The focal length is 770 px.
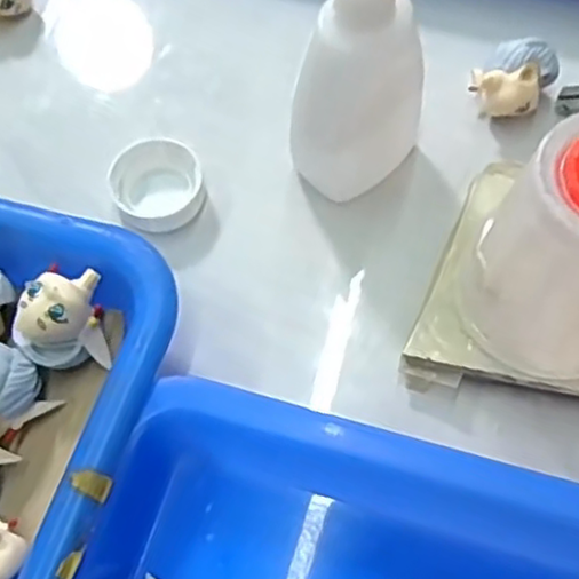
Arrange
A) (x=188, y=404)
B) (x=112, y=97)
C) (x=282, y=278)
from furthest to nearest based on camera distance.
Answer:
(x=112, y=97), (x=282, y=278), (x=188, y=404)

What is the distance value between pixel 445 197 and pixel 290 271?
6.0cm

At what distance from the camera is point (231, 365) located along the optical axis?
0.768ft

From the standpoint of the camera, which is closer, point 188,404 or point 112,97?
point 188,404

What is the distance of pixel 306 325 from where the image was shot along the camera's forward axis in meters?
0.24

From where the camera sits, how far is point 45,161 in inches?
10.66

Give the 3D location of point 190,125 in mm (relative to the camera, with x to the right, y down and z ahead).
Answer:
(-35, -58, 272)

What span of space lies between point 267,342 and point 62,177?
0.311 ft

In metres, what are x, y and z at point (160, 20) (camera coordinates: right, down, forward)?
(-0.049, -0.102, 0.297)

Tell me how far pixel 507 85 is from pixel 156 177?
4.83 inches

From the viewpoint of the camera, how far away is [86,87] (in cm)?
28.5

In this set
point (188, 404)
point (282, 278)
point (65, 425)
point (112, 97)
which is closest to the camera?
point (188, 404)

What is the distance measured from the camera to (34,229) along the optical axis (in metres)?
0.23

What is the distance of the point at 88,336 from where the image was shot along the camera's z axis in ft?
0.72

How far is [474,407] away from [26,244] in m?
0.14

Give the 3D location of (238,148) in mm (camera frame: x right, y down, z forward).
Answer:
(-18, -49, 268)

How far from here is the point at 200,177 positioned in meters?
0.26

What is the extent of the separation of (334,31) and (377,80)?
0.02m

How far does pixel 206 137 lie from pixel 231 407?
0.355ft

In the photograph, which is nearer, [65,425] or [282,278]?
[65,425]

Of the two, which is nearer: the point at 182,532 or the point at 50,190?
the point at 182,532

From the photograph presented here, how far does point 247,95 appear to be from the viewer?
0.909 feet

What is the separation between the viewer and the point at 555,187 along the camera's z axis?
17.9 centimetres
